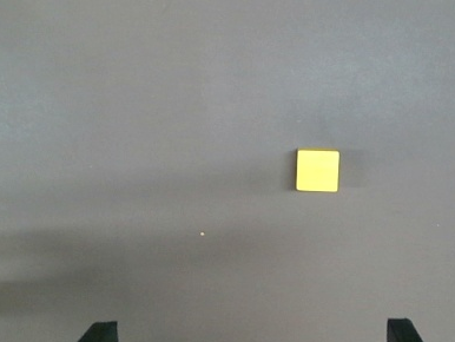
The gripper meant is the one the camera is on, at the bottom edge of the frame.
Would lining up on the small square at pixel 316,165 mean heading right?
yep
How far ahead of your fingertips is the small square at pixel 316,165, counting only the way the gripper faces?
Looks like 15.2 inches.
